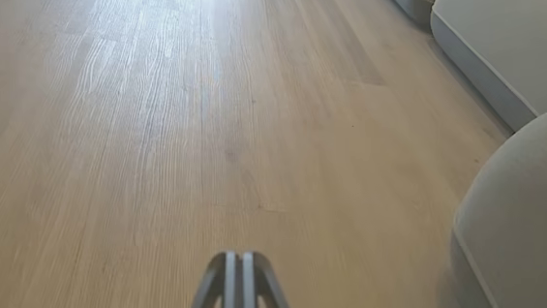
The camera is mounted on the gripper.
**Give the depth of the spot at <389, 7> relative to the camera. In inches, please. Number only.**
78.9

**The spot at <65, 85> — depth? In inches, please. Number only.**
39.5

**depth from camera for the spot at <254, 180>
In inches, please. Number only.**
34.6

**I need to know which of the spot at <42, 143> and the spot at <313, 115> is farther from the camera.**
spot at <313, 115>

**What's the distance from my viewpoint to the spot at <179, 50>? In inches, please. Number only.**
49.4

